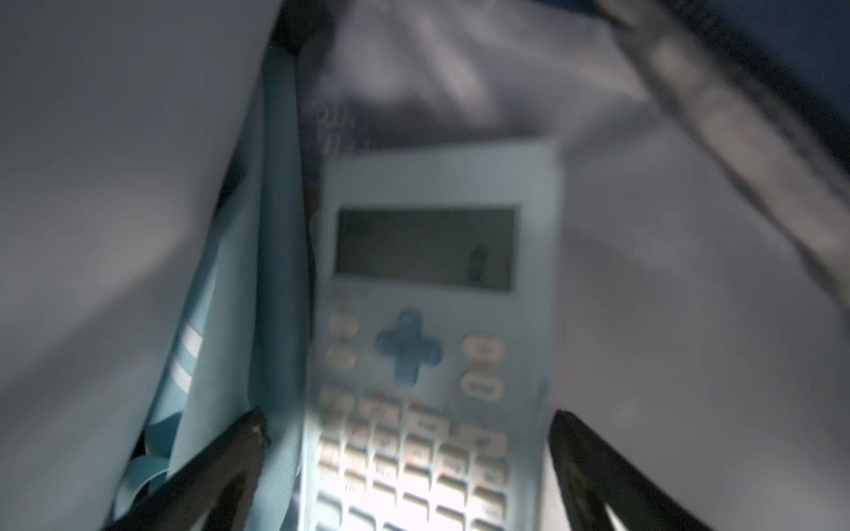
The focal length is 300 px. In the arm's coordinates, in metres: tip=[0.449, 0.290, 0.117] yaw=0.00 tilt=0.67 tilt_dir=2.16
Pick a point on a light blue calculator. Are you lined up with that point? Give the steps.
Light blue calculator: pixel (405, 417)
Spot straight below the gripper: (416, 418)
Error right in the picture ≈ -0.004 m
Error up in the picture ≈ -0.001 m
Picture right, in the arm's axes = (cos(yaw), sin(yaw)) = (cos(0.00), sin(0.00)) = (1.000, 0.000)
Picture up, in the arm's axes = (-sin(yaw), cos(yaw)) = (0.000, 1.000)
Move = error right × picture right + error up × picture up = -0.004 × (1.000, 0.000) + (-0.001) × (0.000, 1.000) = (-0.004, -0.001) m
Target = tip + move = (0.449, 0.290) + (-0.004, -0.001) = (0.445, 0.289) m
Distance to move = √((-0.004)² + (-0.001)²) = 0.004 m
Lined up (within 0.02 m)? 0.004 < 0.02, so yes
